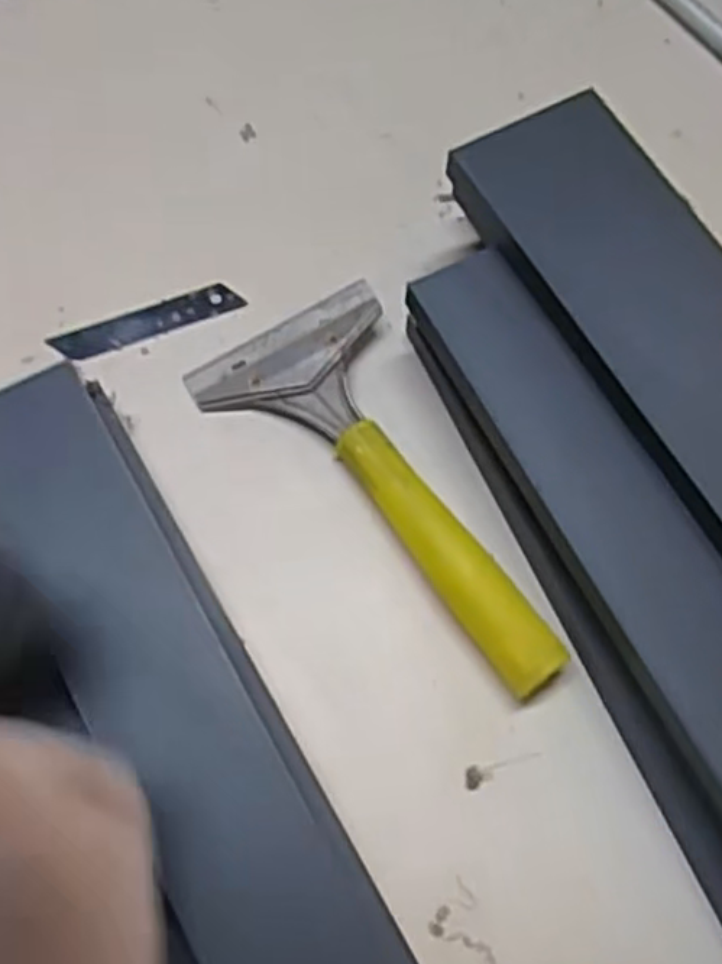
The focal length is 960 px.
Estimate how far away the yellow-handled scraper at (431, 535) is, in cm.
43.5
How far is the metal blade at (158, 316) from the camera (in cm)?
48.1
